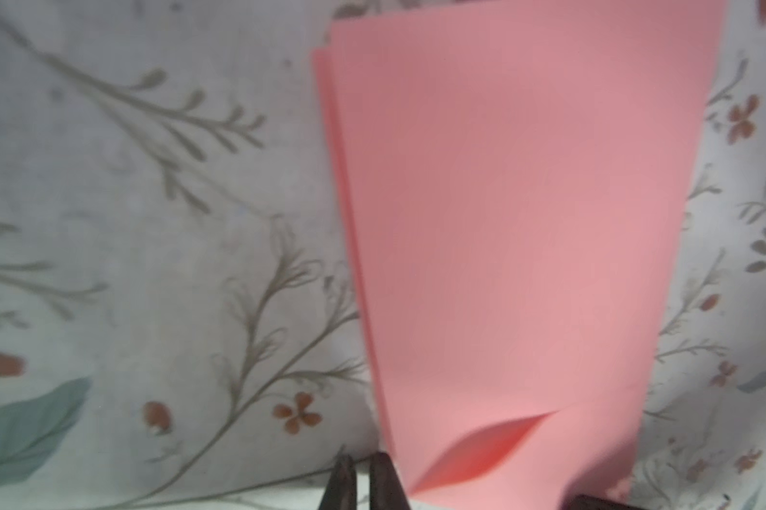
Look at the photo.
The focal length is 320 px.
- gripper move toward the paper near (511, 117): right 3.5 cm, up 8.7 cm, forward 2.2 cm
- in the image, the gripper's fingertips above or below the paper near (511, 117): below
